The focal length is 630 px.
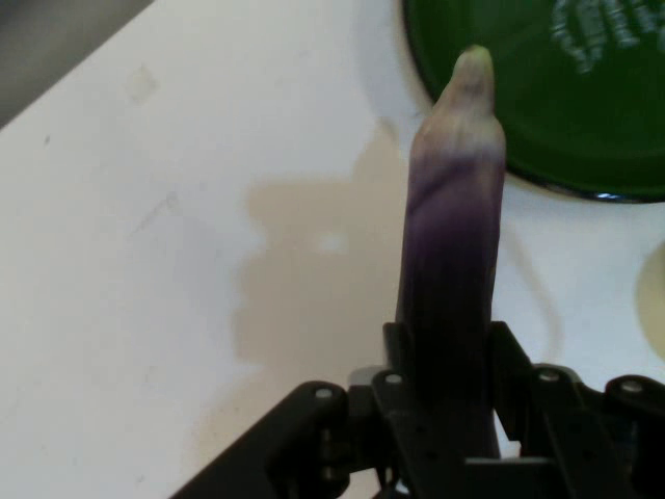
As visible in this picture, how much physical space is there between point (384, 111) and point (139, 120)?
0.486 ft

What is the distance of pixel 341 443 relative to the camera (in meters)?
0.135

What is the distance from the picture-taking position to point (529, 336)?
33.8cm

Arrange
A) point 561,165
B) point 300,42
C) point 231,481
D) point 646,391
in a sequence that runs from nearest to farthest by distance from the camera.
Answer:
point 231,481, point 646,391, point 561,165, point 300,42

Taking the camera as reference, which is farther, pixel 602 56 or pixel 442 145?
pixel 602 56

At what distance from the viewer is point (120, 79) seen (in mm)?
386

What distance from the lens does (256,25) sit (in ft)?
1.231

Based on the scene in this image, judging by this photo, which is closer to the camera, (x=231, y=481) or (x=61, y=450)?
(x=231, y=481)

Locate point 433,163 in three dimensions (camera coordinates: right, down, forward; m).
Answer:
(0.027, -0.023, 0.170)

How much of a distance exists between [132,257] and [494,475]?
309 mm

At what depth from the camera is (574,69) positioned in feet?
1.134

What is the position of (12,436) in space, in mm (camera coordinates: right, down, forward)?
(-191, 112, 378)

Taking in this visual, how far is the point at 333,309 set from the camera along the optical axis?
0.354 m

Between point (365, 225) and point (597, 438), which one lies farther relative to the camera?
point (365, 225)

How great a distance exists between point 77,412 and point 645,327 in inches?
12.61

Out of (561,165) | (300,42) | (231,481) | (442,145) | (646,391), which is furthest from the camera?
(300,42)

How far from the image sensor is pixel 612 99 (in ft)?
1.118

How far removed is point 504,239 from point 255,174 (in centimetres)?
14.6

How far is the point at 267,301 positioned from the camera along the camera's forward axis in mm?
360

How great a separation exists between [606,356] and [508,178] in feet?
0.350

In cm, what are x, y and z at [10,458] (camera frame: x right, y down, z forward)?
(-19.2, 12.5, 37.7)

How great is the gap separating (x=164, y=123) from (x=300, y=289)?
0.131 metres

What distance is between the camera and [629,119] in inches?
13.33
